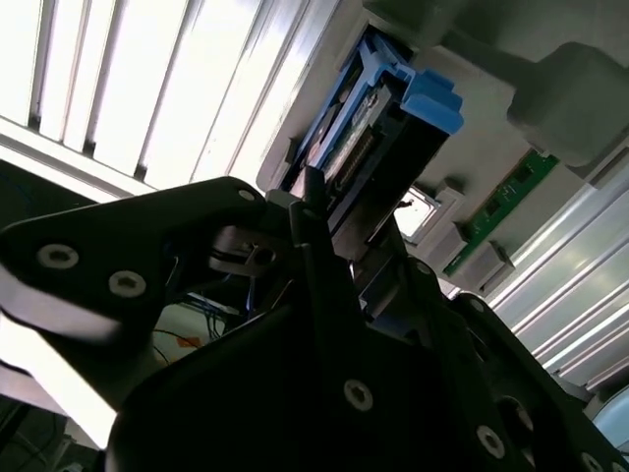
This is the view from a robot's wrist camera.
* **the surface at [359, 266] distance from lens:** 139 millimeters
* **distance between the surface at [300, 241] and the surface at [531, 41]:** 215 millimeters
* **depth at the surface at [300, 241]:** 99 millimeters
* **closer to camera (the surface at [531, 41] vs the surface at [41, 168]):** the surface at [531, 41]
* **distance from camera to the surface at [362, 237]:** 136 millimeters
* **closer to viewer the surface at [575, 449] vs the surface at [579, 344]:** the surface at [575, 449]
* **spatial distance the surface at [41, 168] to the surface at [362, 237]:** 282 millimeters
